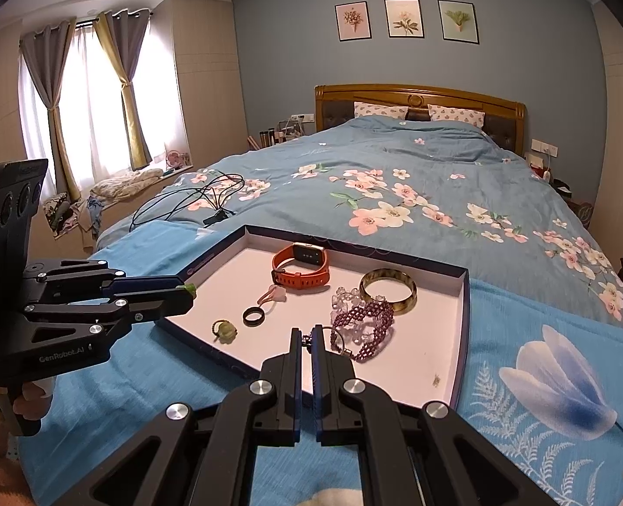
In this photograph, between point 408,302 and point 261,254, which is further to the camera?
point 261,254

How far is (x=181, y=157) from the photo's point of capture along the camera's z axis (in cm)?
229.0

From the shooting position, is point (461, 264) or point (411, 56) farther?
point (411, 56)

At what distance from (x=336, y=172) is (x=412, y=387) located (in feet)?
2.276

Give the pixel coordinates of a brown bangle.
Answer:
(388, 290)

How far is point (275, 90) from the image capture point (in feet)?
7.831

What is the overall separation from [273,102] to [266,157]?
1641mm

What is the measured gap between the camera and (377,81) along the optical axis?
6.193ft

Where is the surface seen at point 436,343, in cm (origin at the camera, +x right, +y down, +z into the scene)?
(11.4, 8.0, 21.3)

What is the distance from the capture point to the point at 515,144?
1.464m

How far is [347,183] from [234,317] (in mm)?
524

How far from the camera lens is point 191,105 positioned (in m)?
2.092

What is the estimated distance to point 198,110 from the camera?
2.175m

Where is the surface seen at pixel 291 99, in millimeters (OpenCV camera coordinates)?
(-189, -1545, 2368)

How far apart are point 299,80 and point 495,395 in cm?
274.2

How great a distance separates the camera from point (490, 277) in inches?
15.39

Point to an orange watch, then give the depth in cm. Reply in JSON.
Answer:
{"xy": [303, 265], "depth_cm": 33.0}

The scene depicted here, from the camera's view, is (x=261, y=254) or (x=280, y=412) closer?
(x=280, y=412)

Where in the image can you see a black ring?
(254, 316)

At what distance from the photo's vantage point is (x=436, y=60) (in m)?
1.537

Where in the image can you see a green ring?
(224, 330)

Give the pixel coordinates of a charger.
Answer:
(215, 218)

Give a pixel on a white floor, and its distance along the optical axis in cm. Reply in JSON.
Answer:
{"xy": [455, 343], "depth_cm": 20.5}
